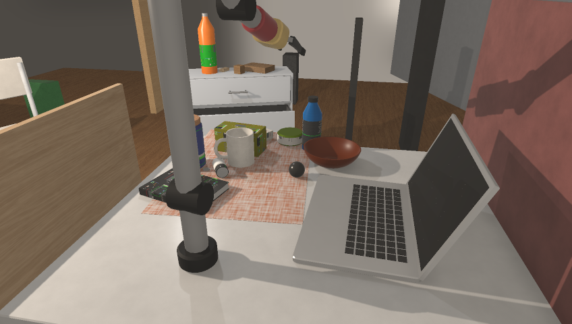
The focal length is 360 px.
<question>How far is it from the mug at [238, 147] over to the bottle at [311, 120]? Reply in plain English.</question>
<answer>The 3D distance between the mug at [238, 147] and the bottle at [311, 120] comes to 23.6 cm.</answer>
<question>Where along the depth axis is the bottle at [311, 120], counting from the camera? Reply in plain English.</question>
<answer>From the lens, the bottle at [311, 120] is about 104.7 cm away.</answer>
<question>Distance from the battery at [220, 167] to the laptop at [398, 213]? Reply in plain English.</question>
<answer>distance from the laptop at [398, 213] to the battery at [220, 167] is roughly 45.2 cm</answer>
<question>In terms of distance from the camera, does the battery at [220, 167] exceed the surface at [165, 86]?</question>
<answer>yes</answer>
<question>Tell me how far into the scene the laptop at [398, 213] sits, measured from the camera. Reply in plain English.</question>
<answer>The estimated depth of the laptop at [398, 213] from the camera is 77.3 cm.</answer>
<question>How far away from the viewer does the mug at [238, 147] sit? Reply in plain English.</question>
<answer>The mug at [238, 147] is at a depth of 96.6 cm.</answer>
